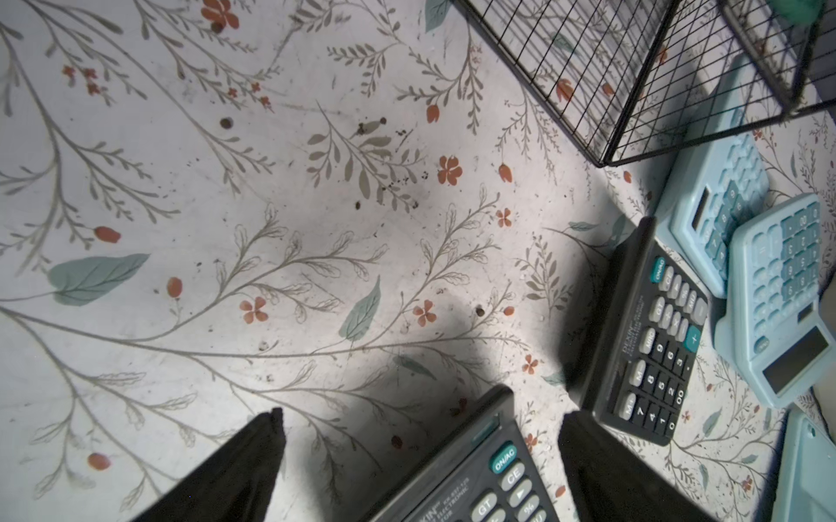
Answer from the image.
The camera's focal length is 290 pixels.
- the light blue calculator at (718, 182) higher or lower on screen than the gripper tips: Higher.
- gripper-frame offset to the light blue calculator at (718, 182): Right by 22.9cm, up by 3.8cm, forward by 16.1cm.
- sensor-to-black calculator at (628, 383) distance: 19.4cm.
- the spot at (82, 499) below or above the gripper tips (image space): Below.
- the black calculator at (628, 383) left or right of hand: Right.
